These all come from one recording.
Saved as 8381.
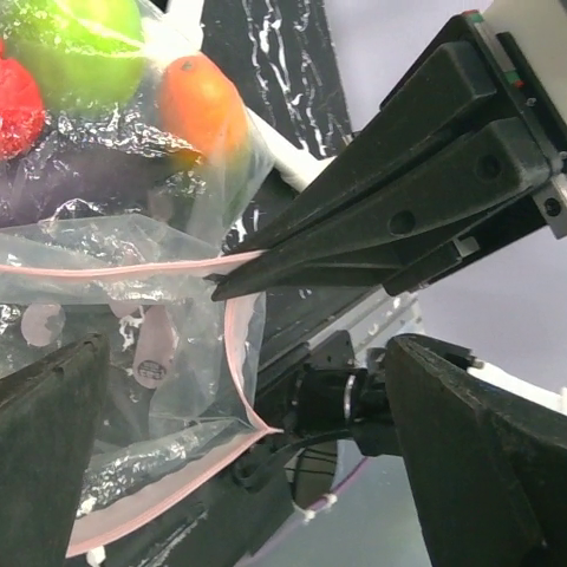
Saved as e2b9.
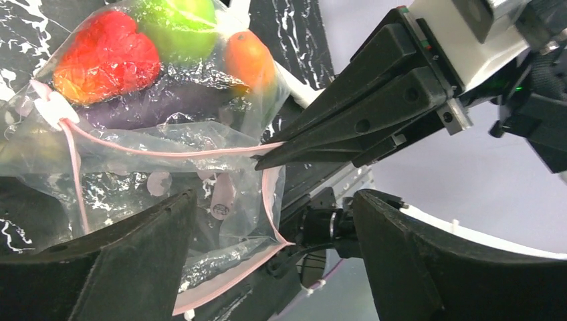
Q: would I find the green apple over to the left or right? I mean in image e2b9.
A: left
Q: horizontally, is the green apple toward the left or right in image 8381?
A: left
